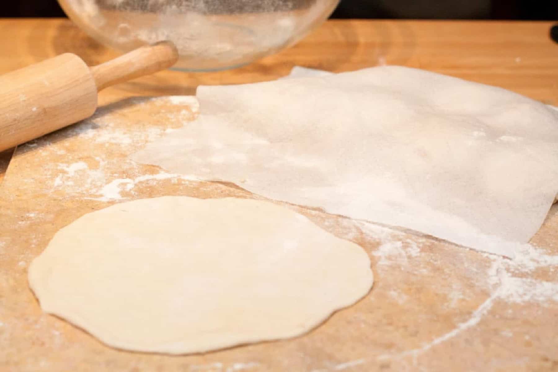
<question>How far away from the viewer does the thin round of dough sit (millimeters)? Use a full sentence.</question>
<answer>Measured from the camera, the thin round of dough is 623 mm away.</answer>
<question>How far away from the viewer does the spot at pixel 49,278 sit (millimeters)? Use a full sentence.</question>
<answer>The picture puts the spot at pixel 49,278 at a depth of 618 mm.</answer>
<question>how far is it the spot at pixel 203,277 to the thin round of dough @ 196,274
I need it in millimeters. Use a full sentence.</question>
<answer>Taking depth into account, the spot at pixel 203,277 and the thin round of dough @ 196,274 are 5 mm apart.</answer>
<question>Given 400 mm, is the spot at pixel 169,294 nearer the camera than that? (Y/N)</question>
<answer>N</answer>
<question>Which of the spot at pixel 70,188 and the spot at pixel 203,277 is the camera farther from? Use a full sentence.</question>
<answer>Comparing how far the spot at pixel 70,188 and the spot at pixel 203,277 are from the camera, the farther is the spot at pixel 70,188.</answer>
